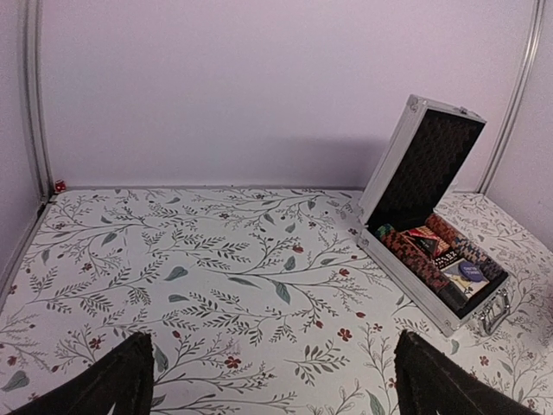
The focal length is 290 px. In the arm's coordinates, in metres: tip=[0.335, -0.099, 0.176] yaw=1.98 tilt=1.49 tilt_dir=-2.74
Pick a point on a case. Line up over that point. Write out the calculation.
Case: at (435, 136)
Going straight down, the gripper lands: below the image
Offset right in the image ≈ 0.219 m
Offset up in the image ≈ 0.305 m
Image right, in the arm's axes = (cos(yaw), sin(yaw)) = (cos(1.98), sin(1.98)) = (-0.398, 0.917)
Image up, in the arm's axes = (-sin(yaw), cos(yaw)) = (-0.917, -0.398)
Move = offset right × image right + offset up × image up = 0.219 × (-0.398, 0.917) + 0.305 × (-0.917, -0.398) = (-0.367, 0.079) m
Target = tip + move = (0.335, -0.099) + (-0.367, 0.079) = (-0.032, -0.020) m
Distance to move = √((-0.367)² + 0.079²) = 0.375 m
Lined up to begin with (within 0.02 m)? 0.375 ≥ 0.02, so no
